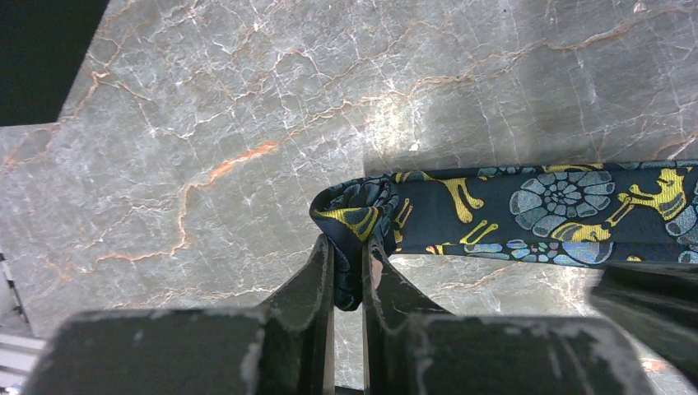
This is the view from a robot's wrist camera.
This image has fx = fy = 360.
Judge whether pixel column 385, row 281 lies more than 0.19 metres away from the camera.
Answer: No.
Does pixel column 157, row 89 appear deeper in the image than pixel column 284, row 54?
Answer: Yes.
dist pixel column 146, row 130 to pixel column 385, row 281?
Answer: Approximately 0.210 metres.
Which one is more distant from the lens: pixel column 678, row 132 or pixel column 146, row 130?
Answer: Pixel column 146, row 130.
